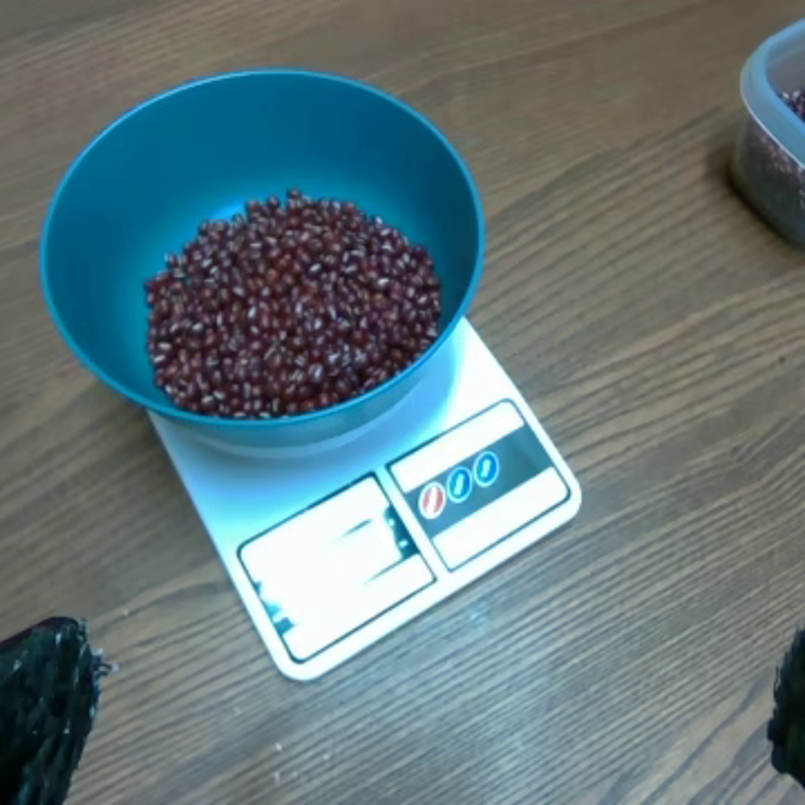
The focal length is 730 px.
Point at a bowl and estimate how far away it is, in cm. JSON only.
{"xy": [247, 135], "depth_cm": 33.0}
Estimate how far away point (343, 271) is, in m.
0.328
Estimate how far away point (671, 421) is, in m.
0.367
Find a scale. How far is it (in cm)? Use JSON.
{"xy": [361, 522], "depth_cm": 31.5}
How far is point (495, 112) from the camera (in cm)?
45.3
